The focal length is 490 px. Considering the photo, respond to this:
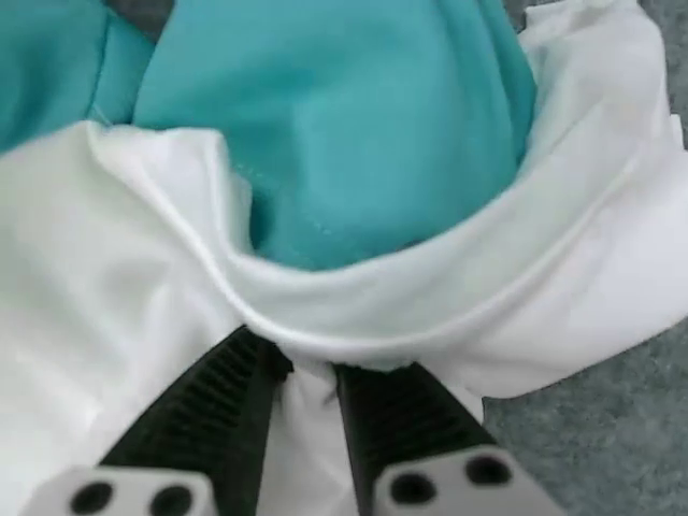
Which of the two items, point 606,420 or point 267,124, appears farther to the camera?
point 606,420

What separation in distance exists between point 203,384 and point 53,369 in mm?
61

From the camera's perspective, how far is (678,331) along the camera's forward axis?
194mm

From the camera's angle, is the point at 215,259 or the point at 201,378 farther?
the point at 215,259

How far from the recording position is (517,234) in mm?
122

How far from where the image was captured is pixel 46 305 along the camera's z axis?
13.3 centimetres

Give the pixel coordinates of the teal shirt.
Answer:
[344, 119]

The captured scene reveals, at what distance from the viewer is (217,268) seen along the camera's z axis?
0.127 metres

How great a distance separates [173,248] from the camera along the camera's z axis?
133mm

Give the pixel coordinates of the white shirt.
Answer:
(106, 268)

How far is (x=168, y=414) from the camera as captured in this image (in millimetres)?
91

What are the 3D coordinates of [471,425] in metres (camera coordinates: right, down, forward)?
(0.024, 0.031, 0.088)

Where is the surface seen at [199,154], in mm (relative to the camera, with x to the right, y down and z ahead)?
(-36, -26, 127)

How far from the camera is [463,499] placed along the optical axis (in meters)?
0.069

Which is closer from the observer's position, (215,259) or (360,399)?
(360,399)

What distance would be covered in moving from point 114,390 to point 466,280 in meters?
0.098

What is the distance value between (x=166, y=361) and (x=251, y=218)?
1.75 inches

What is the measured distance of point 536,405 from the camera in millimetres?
183
